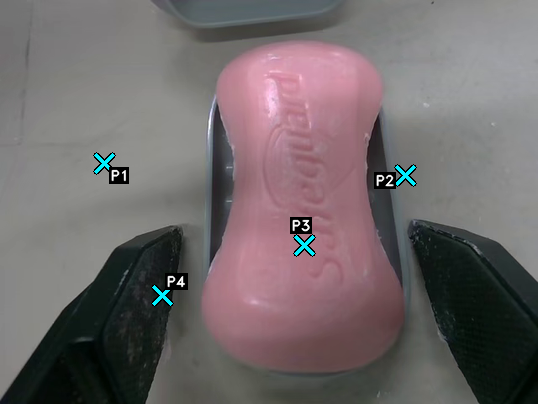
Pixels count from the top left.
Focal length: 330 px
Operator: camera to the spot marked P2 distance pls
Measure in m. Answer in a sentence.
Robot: The distance between the lens and the spot marked P2 is 0.111 meters.
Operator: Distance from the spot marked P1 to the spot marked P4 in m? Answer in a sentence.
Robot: The vector from the spot marked P4 to the spot marked P1 has a length of 0.065 meters.
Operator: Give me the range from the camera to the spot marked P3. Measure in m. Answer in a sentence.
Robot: The spot marked P3 has a depth from the camera of 0.075 meters.
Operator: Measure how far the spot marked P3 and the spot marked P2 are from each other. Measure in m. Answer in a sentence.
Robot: The real-world distance between the spot marked P3 and the spot marked P2 is approximately 0.055 meters.
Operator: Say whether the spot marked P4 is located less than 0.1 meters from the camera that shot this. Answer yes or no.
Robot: yes
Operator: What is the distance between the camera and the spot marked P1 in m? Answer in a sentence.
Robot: From the viewpoint of this photo, the spot marked P1 is 0.121 meters away.
